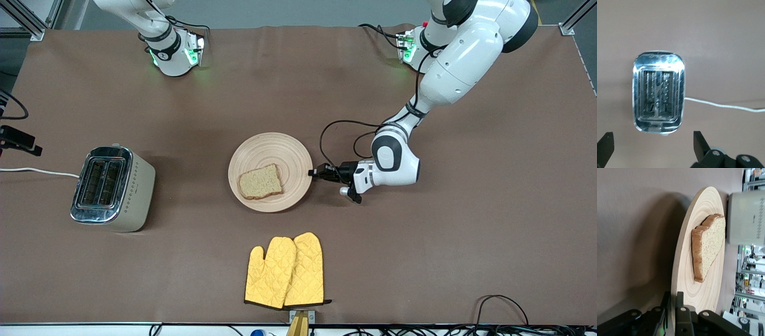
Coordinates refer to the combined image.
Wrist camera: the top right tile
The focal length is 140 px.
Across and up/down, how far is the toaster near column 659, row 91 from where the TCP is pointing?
right by 0.3 centimetres and up by 1.0 centimetres
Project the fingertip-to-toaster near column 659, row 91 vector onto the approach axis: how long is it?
about 24.2 centimetres
